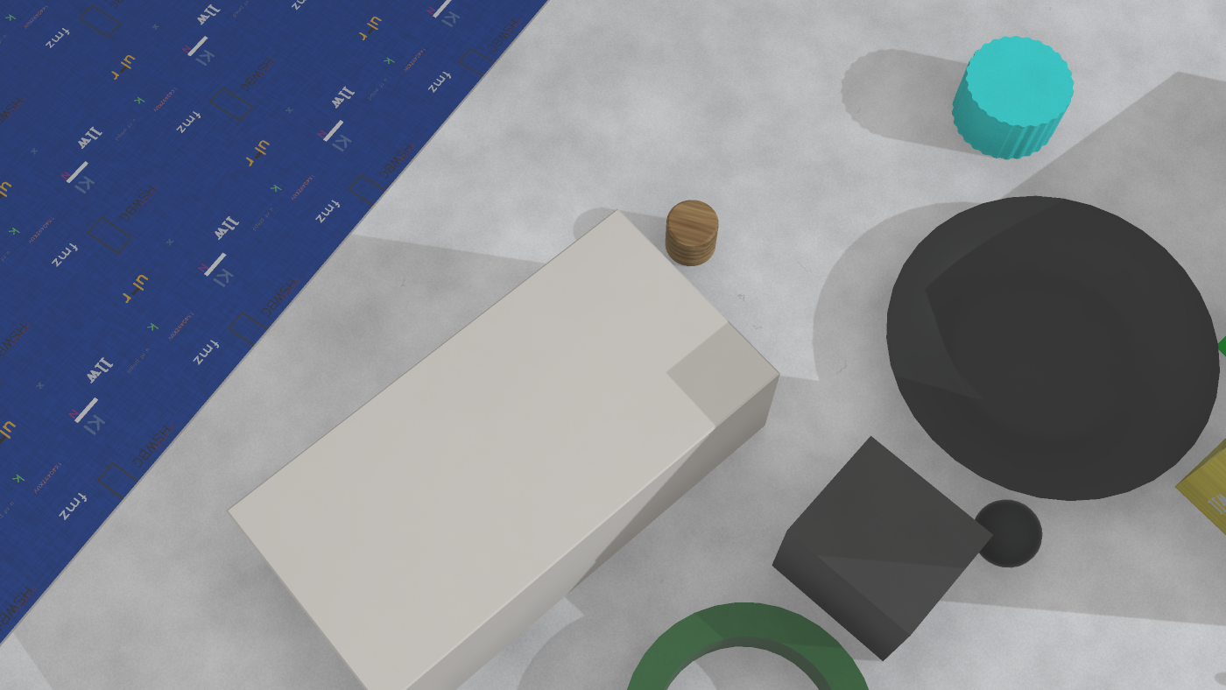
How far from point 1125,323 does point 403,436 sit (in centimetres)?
34.1

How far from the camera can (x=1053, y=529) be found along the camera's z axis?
0.60 meters

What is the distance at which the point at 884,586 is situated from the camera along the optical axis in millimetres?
533

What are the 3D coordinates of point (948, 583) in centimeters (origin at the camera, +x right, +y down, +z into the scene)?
(13.2, 9.4, 53.3)

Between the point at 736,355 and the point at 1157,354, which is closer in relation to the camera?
the point at 736,355

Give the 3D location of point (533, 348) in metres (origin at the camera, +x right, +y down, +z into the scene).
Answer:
(-0.033, 0.002, 0.565)

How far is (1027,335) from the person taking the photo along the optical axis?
634 millimetres

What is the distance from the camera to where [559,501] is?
540 millimetres

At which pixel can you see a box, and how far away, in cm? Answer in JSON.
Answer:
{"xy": [509, 462], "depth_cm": 54.6}

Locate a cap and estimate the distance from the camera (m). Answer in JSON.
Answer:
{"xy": [1012, 97], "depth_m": 0.653}

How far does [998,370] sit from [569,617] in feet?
0.75

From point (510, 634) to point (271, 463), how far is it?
0.14m

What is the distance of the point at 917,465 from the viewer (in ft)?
2.02

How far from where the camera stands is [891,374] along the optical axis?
632mm

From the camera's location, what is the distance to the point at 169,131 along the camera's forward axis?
1574mm

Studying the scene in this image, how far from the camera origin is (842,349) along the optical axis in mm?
637

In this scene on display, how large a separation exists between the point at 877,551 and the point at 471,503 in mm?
163

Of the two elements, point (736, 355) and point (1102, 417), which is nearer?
point (736, 355)
